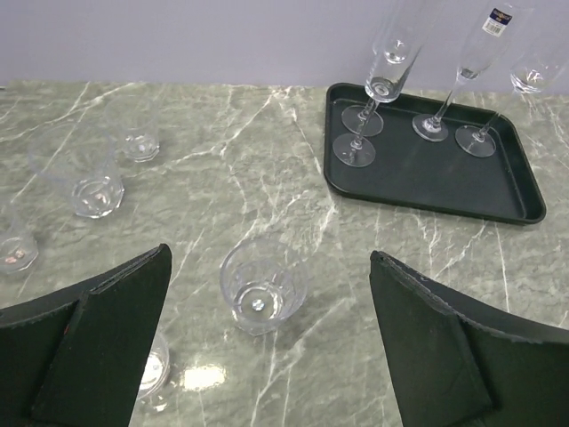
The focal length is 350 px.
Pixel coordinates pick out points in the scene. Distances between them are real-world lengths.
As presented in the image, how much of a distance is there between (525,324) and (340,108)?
1.872 feet

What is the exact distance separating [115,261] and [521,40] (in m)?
0.750

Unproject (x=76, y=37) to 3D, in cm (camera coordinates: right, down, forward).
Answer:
(-30.1, -25.8, 49.9)

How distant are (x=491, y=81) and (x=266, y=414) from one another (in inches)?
28.13

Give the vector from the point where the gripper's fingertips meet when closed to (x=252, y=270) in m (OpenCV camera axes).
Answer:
(-0.031, 0.049, 0.275)

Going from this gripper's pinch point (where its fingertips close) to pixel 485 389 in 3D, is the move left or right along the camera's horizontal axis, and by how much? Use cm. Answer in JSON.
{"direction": "right", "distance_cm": 4.4}

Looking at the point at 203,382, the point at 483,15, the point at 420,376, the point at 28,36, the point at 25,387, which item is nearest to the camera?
the point at 25,387

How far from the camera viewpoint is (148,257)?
130 mm

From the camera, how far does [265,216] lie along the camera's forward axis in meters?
0.469

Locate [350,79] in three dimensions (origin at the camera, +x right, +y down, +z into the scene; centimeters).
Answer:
(12.2, -24.7, 63.0)

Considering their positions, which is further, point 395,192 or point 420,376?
point 395,192

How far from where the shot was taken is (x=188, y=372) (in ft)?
1.172

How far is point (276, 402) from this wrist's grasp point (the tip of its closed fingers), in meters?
0.268

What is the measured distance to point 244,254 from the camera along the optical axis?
0.434 m

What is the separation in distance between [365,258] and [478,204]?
0.222 metres

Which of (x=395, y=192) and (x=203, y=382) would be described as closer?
(x=203, y=382)

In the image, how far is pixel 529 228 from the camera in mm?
524

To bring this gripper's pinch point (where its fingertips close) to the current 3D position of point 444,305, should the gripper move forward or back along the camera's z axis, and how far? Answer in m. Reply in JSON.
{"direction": "back", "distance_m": 0.063}

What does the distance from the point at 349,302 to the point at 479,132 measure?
1.330ft

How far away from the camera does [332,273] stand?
0.439m

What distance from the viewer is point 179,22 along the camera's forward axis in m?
0.504

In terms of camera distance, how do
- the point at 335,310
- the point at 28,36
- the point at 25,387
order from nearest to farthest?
the point at 25,387 → the point at 335,310 → the point at 28,36

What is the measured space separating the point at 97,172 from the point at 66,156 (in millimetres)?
71

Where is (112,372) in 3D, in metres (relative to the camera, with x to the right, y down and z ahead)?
(-0.050, 0.046, 0.101)

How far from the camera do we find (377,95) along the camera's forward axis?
1.468ft

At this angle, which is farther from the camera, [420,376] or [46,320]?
[420,376]

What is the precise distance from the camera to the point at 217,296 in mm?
403
